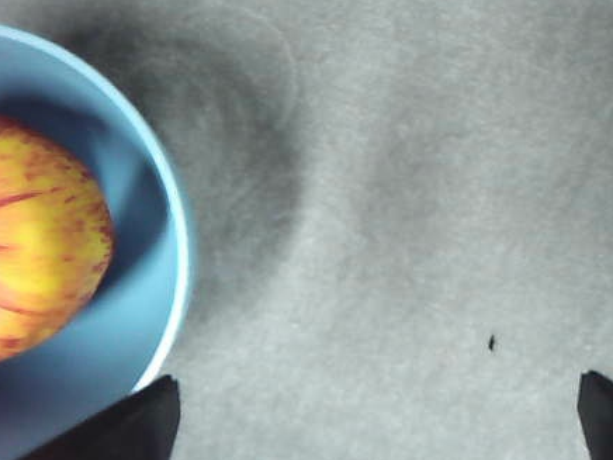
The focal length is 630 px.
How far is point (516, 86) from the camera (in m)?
0.220
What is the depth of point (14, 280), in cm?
15.8
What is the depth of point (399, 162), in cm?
22.1
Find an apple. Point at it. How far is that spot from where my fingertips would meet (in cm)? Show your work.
Where the fingertips would meet: at (384, 393), depth ≈ 12.3 cm
Apple: at (17, 222), depth ≈ 15.8 cm
Ahead = object depth − fingertip depth = 15.8 − 12.3 = 3.5 cm
Right of the fingertips ≈ -9.1 cm
Down from the fingertips ≈ -3.4 cm
Distance = √(ahead² + right² + down²) = √(3.5² + (-9.1)² + (-3.4)²) = 10.3 cm
